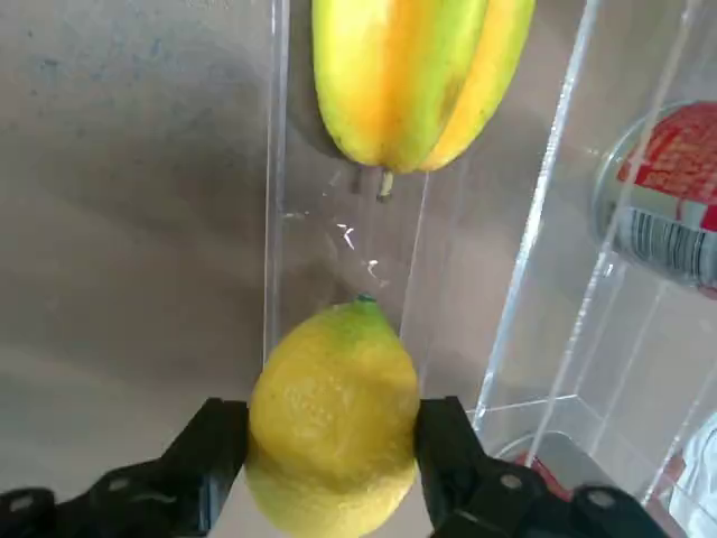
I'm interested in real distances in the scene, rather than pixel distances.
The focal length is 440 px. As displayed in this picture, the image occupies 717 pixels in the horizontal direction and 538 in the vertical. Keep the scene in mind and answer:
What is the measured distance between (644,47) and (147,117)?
0.753 ft

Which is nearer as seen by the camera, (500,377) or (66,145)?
(66,145)

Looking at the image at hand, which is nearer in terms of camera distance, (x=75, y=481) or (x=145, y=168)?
(x=145, y=168)

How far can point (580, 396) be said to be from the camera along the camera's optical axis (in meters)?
0.313

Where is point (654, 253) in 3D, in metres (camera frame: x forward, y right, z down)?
(0.122, 0.083, -0.006)

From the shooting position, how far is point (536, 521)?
8.0 cm

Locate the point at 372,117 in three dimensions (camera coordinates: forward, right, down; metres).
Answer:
(0.135, 0.003, -0.049)

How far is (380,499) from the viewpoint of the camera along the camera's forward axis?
119 millimetres

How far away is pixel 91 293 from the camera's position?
0.177 m

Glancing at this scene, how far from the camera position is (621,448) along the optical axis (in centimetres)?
36.6

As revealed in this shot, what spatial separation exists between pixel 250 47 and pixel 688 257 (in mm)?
157

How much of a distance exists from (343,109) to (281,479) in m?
0.110

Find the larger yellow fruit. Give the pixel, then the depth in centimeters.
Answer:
(413, 73), 12.2 centimeters

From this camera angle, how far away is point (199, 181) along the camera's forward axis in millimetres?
173

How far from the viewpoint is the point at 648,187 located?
0.120m

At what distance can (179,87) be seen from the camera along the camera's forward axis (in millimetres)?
157

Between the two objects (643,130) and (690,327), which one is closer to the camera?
(643,130)

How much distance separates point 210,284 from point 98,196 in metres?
0.055
